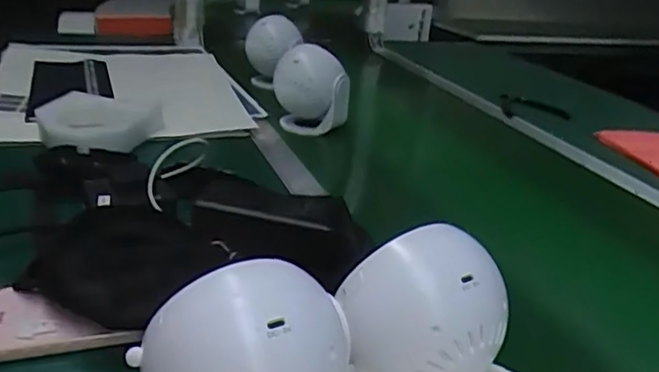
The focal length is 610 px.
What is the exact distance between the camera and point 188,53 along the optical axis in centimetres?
130.4

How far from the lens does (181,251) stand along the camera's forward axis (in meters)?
0.506

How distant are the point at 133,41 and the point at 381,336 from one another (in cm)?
113.3

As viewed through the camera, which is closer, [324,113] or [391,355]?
[391,355]

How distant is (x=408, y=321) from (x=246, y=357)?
104 mm

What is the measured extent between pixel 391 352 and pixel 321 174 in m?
0.717

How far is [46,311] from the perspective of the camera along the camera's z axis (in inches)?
17.28

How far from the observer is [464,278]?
0.345 meters

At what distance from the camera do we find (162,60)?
127.2 cm

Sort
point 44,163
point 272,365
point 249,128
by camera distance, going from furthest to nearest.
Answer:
point 249,128
point 44,163
point 272,365

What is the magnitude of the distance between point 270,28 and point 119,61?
0.352m

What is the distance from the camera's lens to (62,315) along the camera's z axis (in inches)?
17.03

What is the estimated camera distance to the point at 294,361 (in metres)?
0.288

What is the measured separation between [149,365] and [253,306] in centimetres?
6.6

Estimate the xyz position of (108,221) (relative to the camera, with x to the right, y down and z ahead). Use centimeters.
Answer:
(-19.3, 3.1, 53.1)

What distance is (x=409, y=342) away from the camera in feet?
1.128

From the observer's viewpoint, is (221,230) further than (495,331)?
Yes

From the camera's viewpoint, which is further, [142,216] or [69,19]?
[69,19]

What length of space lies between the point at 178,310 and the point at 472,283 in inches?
6.40

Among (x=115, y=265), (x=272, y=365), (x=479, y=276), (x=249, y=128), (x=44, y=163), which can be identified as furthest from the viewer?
(x=249, y=128)

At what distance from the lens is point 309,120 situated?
2.945 feet

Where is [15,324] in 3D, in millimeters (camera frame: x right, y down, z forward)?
(-222, 98, 431)

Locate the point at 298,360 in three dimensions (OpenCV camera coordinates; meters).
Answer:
(-0.015, 0.083, 0.289)
